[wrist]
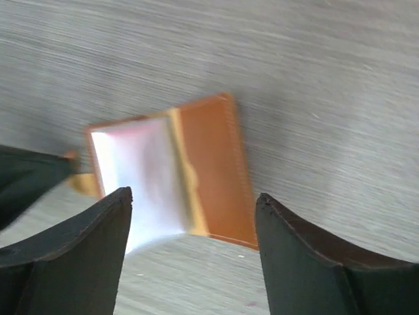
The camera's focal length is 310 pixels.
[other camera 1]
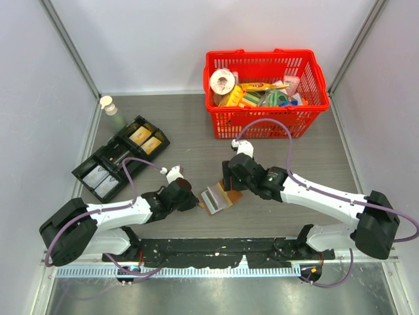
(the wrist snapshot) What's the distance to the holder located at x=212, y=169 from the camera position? about 25.2 centimetres
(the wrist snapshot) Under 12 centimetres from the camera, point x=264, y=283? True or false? false
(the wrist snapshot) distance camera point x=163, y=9 about 24.7 centimetres
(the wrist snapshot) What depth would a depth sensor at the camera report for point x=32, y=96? about 27.3 centimetres
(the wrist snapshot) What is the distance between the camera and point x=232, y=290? about 26.4 centimetres
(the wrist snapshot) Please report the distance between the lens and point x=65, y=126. about 27.1 centimetres
